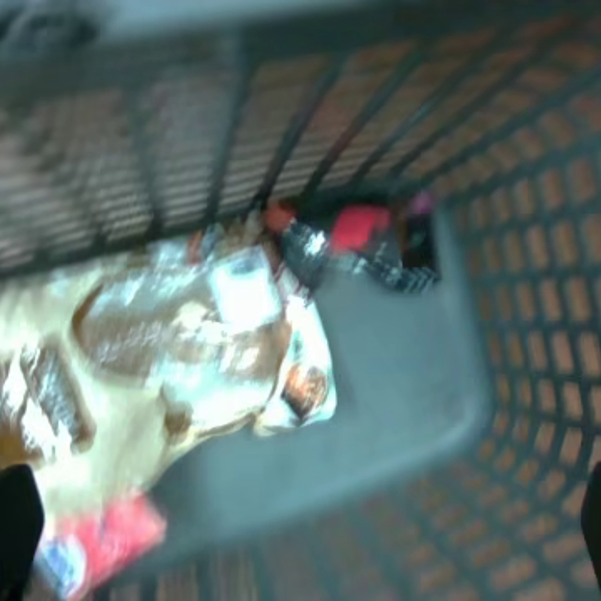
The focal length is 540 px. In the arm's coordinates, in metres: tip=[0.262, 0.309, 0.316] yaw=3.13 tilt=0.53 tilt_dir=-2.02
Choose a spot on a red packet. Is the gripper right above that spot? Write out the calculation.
Red packet: at (101, 541)
Spot straight below the gripper: (213, 360)
Gap right in the picture ≈ -0.070 m
Gap up in the picture ≈ -0.114 m
Picture right, in the arm's axes = (cos(yaw), sin(yaw)) = (cos(3.13), sin(3.13)) = (-1.000, 0.012)
Picture up, in the arm's axes = (-sin(yaw), cos(yaw)) = (-0.012, -1.000)
Move = gap right × picture right + gap up × picture up = -0.070 × (-1.000, 0.012) + (-0.114) × (-0.012, -1.000) = (0.071, 0.113) m
Target = tip + move = (0.262, 0.309) + (0.071, 0.113) = (0.333, 0.422) m
Length of the move = √(0.071² + 0.113²) = 0.133 m
Lined up (within 0.02 m)? 0.133 ≥ 0.02, so no
